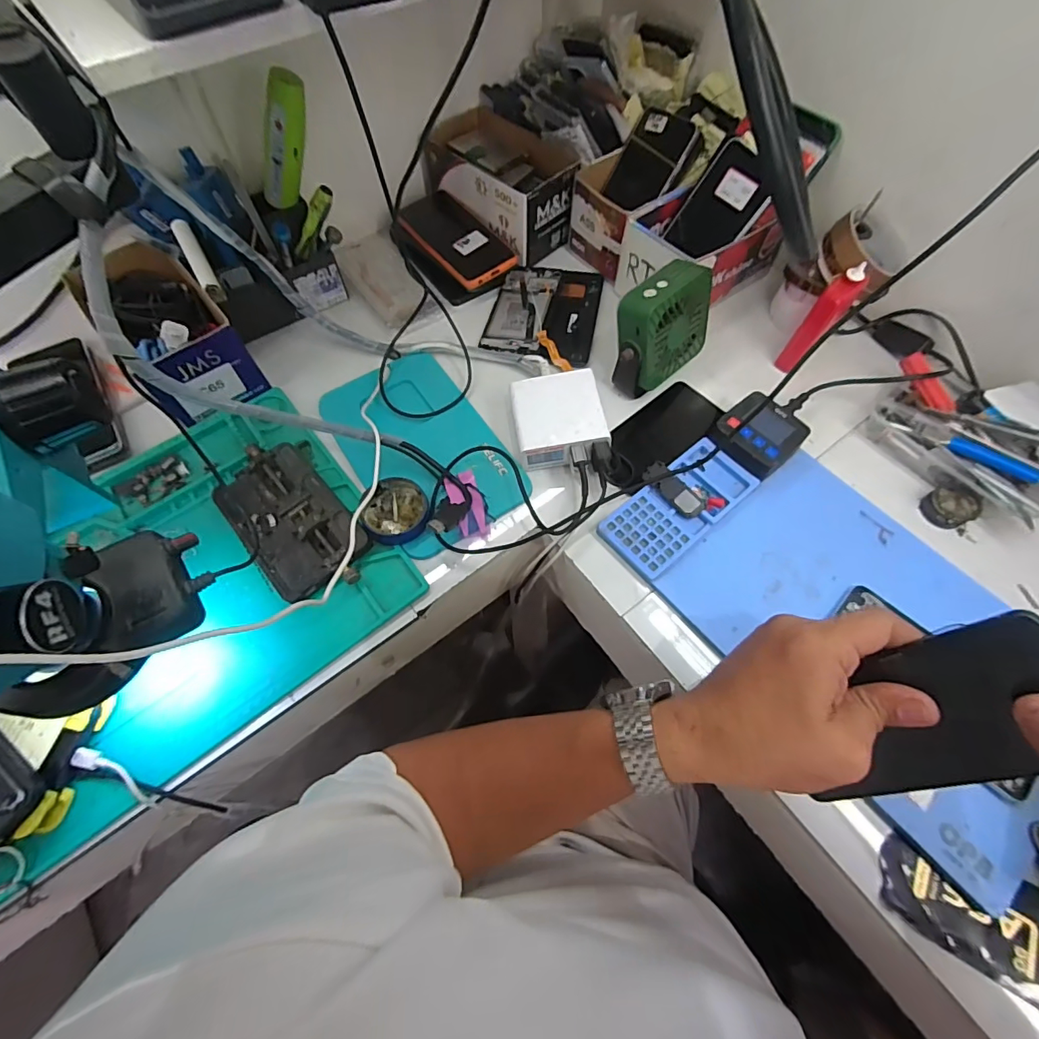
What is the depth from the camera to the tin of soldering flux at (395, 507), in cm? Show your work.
Edges: (362, 512), (429, 512)
True size across the view ≈ 6.2 cm
Size in pixels = 429 − 362 = 67 px
Focal length ≈ 490 px
Distance from the camera = focal length × true size ÷ size in pixels = 490 × 6.2 ÷ 67 = 45.3 cm
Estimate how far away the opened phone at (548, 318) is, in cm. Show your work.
Edges: (493, 305), (596, 324)
True size across the view ≈ 12.2 cm
Size in pixels = √((596 − 493)² + (324 − 305)²) = 105 px
Distance from the camera = focal length × true size ÷ size in pixels = 490 × 12.2 ÷ 105 = 56.9 cm
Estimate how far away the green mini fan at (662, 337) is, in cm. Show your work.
Edges: (668, 263), (654, 390)
True size across the view ≈ 12.9 cm
Size in pixels = √((668 − 654)² + (390 − 263)²) = 128 px
Distance from the camera = focal length × true size ÷ size in pixels = 490 × 12.9 ÷ 128 = 49.4 cm
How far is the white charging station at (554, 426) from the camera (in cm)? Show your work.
Edges: (513, 428), (604, 412)
True size across the view ≈ 9.1 cm
Size in pixels = √((604 − 513)² + (428 − 412)²) = 92 px
Distance from the camera = focal length × true size ÷ size in pixels = 490 × 9.1 ÷ 92 = 48.5 cm
